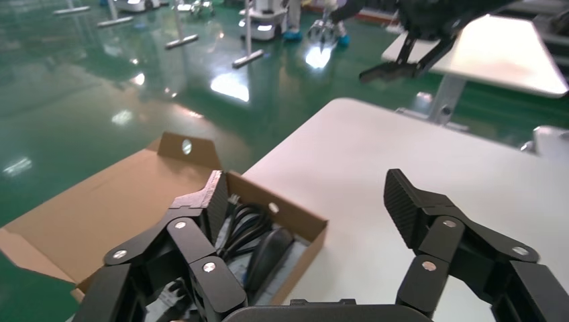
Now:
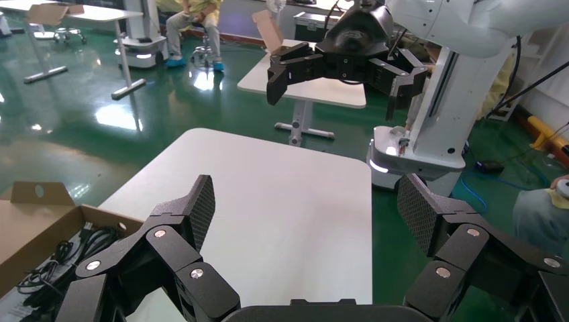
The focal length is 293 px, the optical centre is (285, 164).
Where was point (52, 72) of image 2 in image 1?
[186, 40]
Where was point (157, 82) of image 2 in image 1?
[272, 55]
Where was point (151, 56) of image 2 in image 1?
[271, 28]
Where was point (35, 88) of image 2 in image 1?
[171, 53]
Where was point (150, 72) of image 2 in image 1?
[268, 44]
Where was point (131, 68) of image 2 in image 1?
[252, 39]
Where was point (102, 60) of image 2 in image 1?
[225, 32]
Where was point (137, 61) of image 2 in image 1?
[258, 33]
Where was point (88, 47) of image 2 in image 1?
[215, 19]
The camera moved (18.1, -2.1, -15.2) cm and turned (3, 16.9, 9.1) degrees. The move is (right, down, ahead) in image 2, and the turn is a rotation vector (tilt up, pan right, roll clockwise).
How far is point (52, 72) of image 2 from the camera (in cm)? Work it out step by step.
Match in image 1: (186, 40)
Lens distortion: small
With the camera's turn undone = (186, 40) rotated by (-3, -16.9, -9.1) degrees = (58, 65)
Parallax in y = 65 - 72 = -7 px, too small to triangulate
Depth ≈ 321.0 cm
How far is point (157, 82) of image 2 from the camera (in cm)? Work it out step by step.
Match in image 1: (272, 55)
Lens distortion: small
With the camera's turn undone = (272, 55) rotated by (-3, -16.9, -9.1) degrees = (166, 76)
Parallax in x = 166 - 157 = 9 px, too small to triangulate
Depth ≈ 340.0 cm
